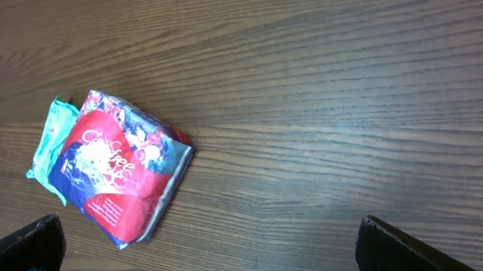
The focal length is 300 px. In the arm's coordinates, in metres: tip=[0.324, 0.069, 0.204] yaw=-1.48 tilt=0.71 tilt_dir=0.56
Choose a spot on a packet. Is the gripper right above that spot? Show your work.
Packet: pixel (119, 169)
Where the gripper would land: (290, 196)
Offset right in the image ≈ -0.156 m
Offset up in the image ≈ 0.026 m
Image right, in the arm's axes = (cos(yaw), sin(yaw)) = (cos(-1.48), sin(-1.48)) = (0.091, -0.996)
Image up, in the arm's axes = (-sin(yaw), cos(yaw)) = (0.996, 0.091)
Move = offset right · image right + offset up · image up = -0.156 · (0.091, -0.996) + 0.026 · (0.996, 0.091) = (0.012, 0.158) m
Target = tip + move = (0.324, 0.069) + (0.012, 0.158) = (0.336, 0.227) m
Length of the move = √(0.012² + 0.158²) = 0.158 m
Lined up (within 0.02 m)? 0.158 ≥ 0.02, so no
